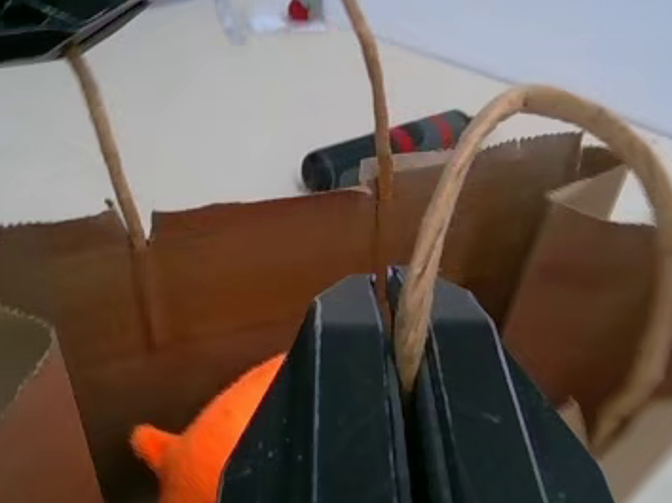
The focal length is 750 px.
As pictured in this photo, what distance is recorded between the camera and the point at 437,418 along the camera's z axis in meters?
0.066

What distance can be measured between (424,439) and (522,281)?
0.732 feet

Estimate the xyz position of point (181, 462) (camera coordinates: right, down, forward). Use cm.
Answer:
(-4.7, 6.4, 23.0)

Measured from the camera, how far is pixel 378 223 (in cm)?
26.8

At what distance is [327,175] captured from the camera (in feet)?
1.597

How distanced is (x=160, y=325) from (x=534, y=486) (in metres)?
0.212

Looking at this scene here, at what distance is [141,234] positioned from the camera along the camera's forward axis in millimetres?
240

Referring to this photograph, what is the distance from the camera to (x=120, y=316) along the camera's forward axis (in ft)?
0.814

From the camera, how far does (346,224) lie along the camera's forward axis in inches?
10.46

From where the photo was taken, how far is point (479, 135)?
0.303ft

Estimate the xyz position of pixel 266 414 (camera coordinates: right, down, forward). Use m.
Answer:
(-0.006, 0.015, 0.068)

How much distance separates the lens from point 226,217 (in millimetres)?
250

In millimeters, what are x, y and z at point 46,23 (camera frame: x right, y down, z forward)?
(-69, -55, 176)

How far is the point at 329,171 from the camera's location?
484mm
